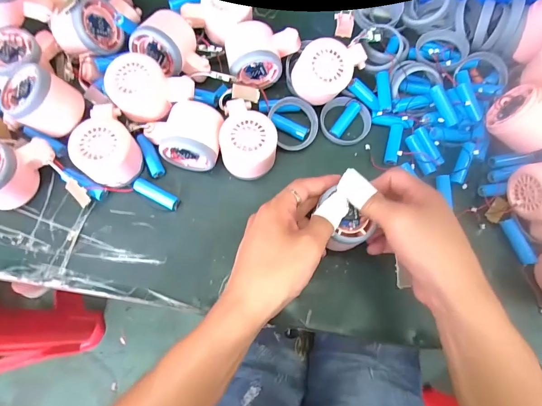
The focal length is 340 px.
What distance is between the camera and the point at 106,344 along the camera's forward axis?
995mm

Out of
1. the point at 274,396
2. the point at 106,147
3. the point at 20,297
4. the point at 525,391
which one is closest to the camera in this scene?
the point at 525,391

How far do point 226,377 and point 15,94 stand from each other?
335 mm

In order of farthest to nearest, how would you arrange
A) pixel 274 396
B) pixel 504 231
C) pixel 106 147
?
pixel 274 396 → pixel 504 231 → pixel 106 147

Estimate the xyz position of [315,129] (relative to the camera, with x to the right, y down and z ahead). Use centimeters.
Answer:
(5.2, -8.5, 39.7)

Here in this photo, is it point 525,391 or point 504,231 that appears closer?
point 525,391

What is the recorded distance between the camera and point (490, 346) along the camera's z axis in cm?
23.9

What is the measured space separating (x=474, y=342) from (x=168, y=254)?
277mm

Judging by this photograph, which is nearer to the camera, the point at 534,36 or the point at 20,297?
the point at 534,36

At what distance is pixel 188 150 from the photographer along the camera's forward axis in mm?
346

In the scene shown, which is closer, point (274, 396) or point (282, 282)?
point (282, 282)

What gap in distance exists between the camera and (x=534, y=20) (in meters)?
0.384

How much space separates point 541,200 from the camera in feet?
1.105

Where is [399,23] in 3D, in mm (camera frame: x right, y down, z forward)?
(166, -232, 441)

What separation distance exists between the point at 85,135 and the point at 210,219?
0.147 meters

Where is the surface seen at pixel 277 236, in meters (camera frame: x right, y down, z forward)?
(0.005, 0.027, 0.275)

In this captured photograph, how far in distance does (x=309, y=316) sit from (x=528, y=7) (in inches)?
16.65

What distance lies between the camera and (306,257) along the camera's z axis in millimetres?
273

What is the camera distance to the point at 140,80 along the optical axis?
0.340m

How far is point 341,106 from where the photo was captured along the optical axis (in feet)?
1.340

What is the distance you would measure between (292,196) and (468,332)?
6.68 inches

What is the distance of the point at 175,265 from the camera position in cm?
35.0

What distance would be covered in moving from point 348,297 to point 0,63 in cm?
43.4
